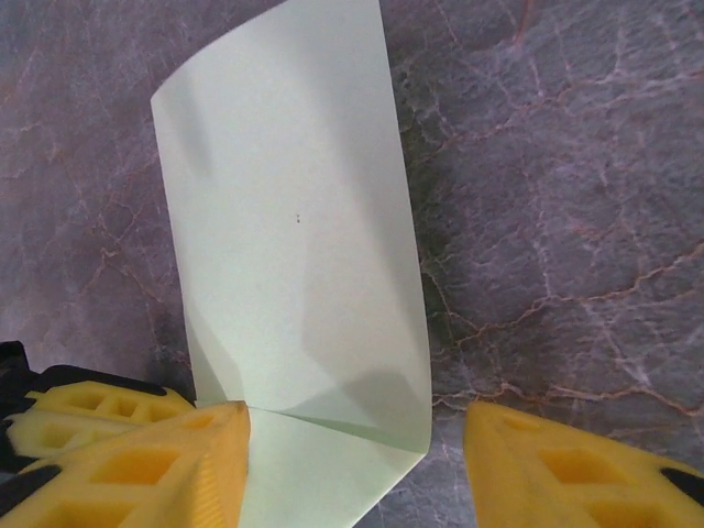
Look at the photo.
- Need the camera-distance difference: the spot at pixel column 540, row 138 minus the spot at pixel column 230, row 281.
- approximately -5.1 cm
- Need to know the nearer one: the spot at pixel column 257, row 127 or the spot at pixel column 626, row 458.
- the spot at pixel column 626, row 458
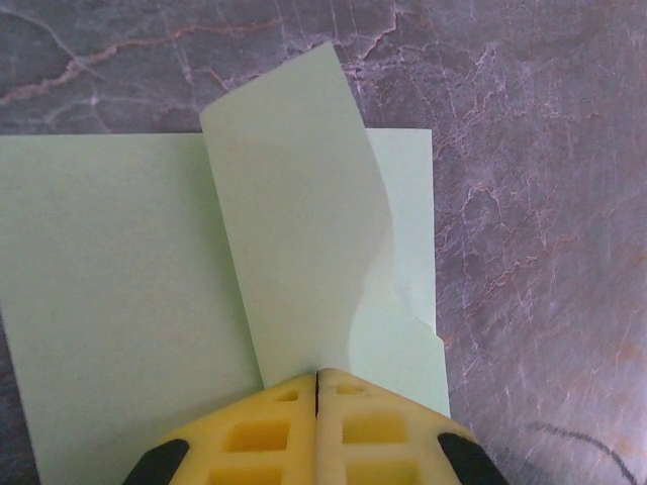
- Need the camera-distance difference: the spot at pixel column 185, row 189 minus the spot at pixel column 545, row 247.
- approximately -9.9 cm
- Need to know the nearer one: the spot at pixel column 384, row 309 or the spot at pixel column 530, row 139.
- the spot at pixel column 384, row 309
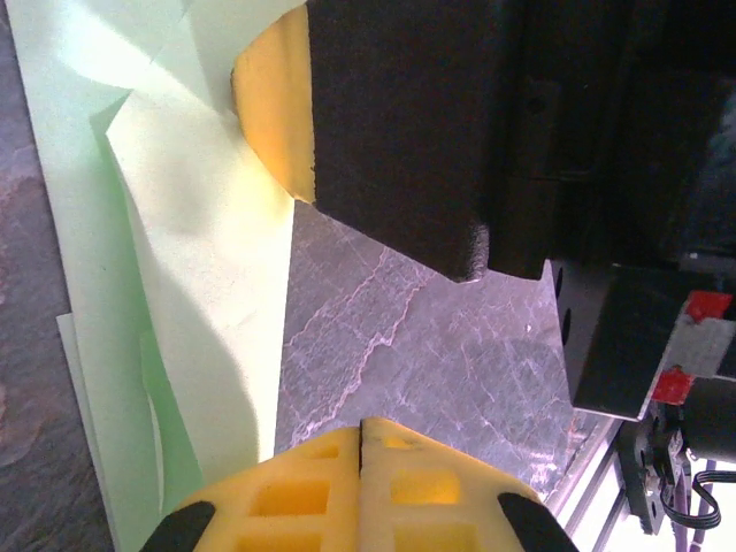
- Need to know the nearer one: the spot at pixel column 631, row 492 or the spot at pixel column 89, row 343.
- the spot at pixel column 89, row 343
